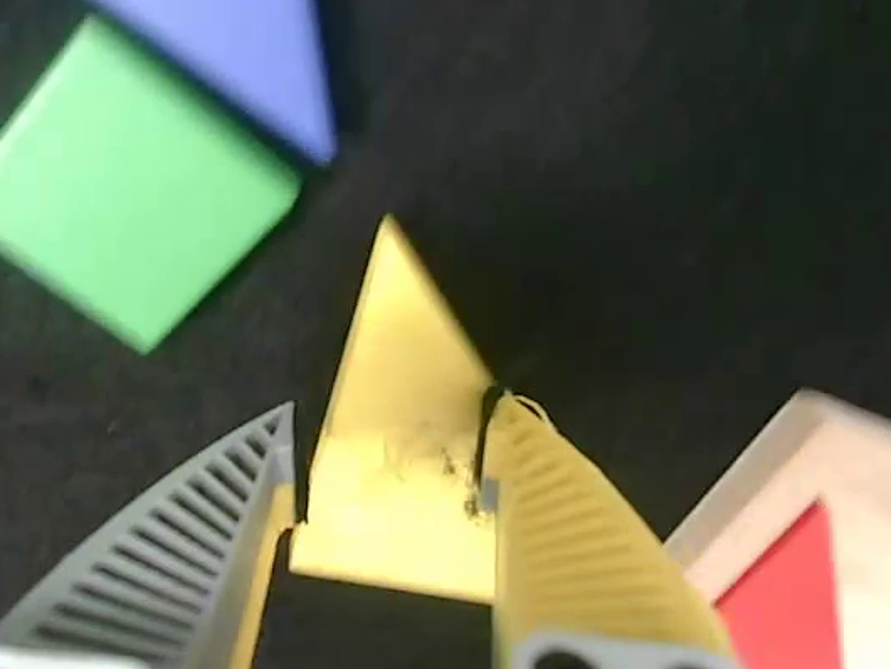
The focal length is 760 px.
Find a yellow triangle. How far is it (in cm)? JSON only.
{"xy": [390, 525], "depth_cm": 13.9}
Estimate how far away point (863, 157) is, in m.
0.112
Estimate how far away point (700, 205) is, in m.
0.116
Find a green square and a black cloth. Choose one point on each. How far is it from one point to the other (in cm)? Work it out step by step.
Green square: pixel (121, 189), depth ≈ 10.8 cm
Black cloth: pixel (619, 125), depth ≈ 11.1 cm
Difference in the image plane ≈ 7.2 cm
Depth difference = 11.1 − 10.8 = 0.3 cm
Total distance = √(difference in the image plane² + depth difference²) = √(7.2² + 0.3²) = 7.2 cm
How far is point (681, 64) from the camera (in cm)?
10.7
